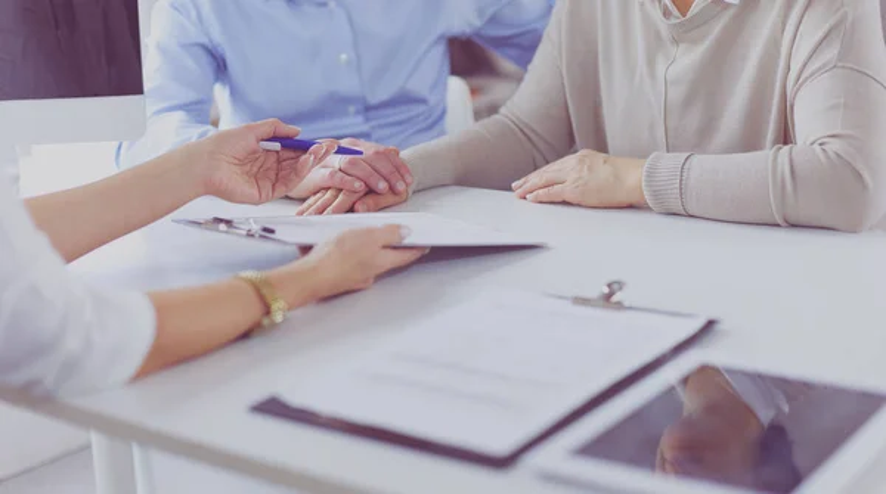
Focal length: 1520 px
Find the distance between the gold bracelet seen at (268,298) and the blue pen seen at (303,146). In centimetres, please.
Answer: About 49 cm.
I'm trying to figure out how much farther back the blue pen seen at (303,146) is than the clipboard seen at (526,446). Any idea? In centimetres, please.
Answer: About 72 cm.
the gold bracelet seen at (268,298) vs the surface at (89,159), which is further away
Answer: The surface at (89,159).
